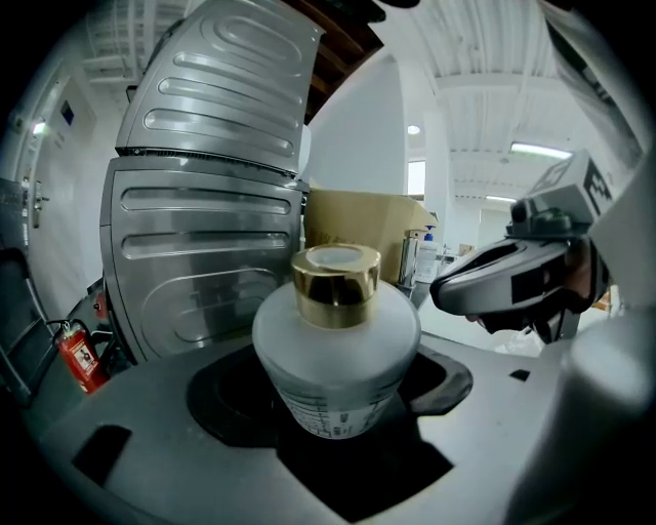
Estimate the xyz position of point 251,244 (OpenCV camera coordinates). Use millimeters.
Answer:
(-204, -42, 370)

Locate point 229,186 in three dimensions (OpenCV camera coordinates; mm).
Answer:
(-234, -172, 297)

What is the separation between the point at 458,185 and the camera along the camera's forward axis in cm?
372.3

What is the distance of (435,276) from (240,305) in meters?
0.617

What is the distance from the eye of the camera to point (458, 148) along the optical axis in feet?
6.701

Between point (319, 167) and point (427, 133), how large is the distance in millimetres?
1391

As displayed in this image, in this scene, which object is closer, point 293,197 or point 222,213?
point 222,213

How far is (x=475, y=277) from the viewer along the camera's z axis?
7.7cm

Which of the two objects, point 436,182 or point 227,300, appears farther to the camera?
point 436,182

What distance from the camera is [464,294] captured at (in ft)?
0.261

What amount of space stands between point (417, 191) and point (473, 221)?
2.544 meters

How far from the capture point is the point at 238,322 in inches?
14.64

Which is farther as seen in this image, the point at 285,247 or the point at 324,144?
the point at 324,144

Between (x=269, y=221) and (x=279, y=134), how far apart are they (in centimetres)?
25.0

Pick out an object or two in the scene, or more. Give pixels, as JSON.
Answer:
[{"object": "bottle", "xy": [335, 354]}]

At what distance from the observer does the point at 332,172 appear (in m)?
1.302

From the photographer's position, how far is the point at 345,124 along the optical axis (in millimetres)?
1142

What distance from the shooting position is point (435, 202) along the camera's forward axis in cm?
145.4
